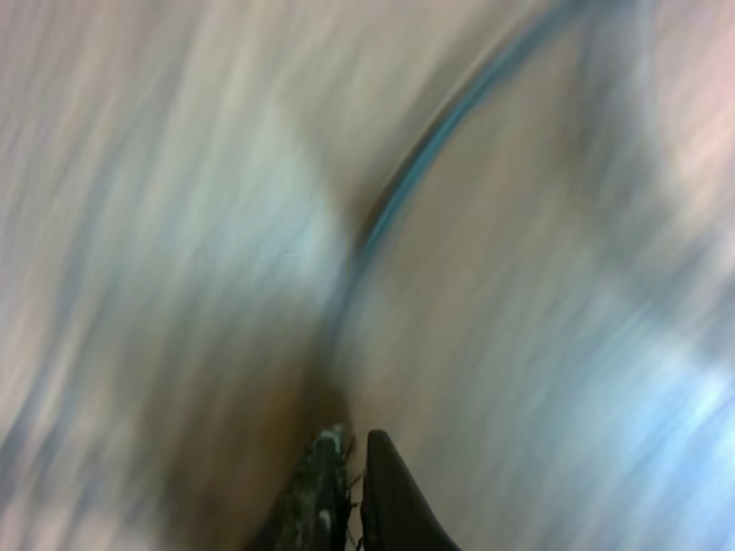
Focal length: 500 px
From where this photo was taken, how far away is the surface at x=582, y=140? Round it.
Approximately 11 cm
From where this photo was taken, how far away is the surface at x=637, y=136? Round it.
Approximately 11 cm
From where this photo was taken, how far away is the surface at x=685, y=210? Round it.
Approximately 11 cm
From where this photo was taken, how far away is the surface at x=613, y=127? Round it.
Approximately 11 cm
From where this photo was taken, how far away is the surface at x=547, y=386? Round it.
Approximately 11 cm
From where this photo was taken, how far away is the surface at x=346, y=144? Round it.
Approximately 11 cm
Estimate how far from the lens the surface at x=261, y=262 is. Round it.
Approximately 11 cm
